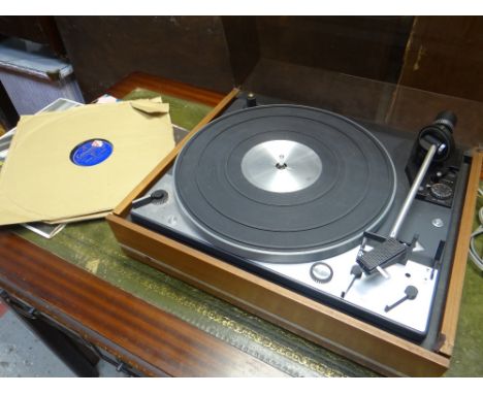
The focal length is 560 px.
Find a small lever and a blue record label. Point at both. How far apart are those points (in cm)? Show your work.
Small lever: pixel (151, 198), depth ≈ 68.1 cm
Blue record label: pixel (91, 153), depth ≈ 84.5 cm
Difference in the image plane ≈ 13.6 cm
Depth difference = 84.5 − 68.1 = 16.4 cm
Distance = √(difference in the image plane² + depth difference²) = √(13.6² + 16.4²) = 21.3 cm
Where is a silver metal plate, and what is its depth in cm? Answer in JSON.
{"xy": [281, 166], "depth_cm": 70.5}
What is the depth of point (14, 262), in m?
0.733
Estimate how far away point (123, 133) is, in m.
0.880
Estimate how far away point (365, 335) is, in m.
0.569
